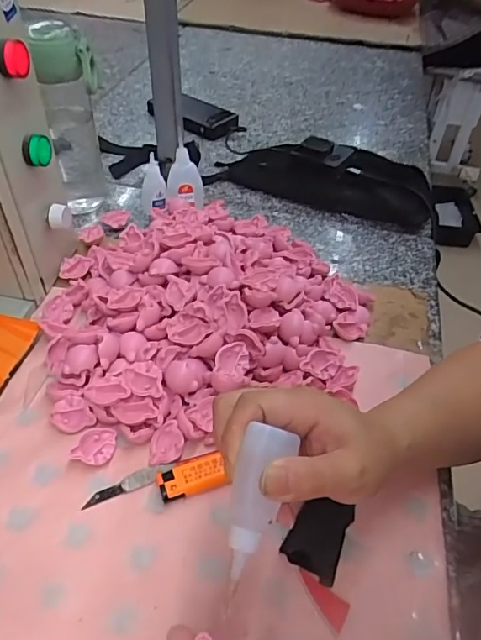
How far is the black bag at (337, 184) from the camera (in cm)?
72.7
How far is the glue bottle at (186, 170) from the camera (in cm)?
63.6
